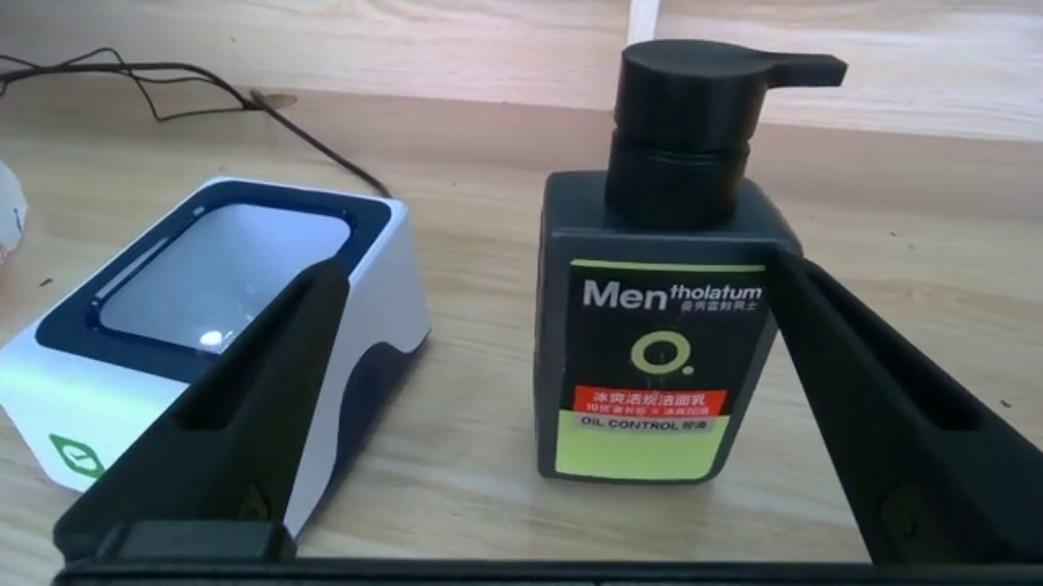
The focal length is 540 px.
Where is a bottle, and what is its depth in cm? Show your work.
Pixel: (664, 228)
Edges: (541, 229), (761, 284)
Size in pixels = √((761 - 541)² + (284 - 229)²) = 227 px
Actual size ≈ 5.4 cm
Distance from the camera = focal length · actual size / size in pixels = 540 · 5.4 / 227 = 12.8 cm
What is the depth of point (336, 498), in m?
0.180
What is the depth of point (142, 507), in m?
0.064
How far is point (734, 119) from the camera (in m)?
0.108
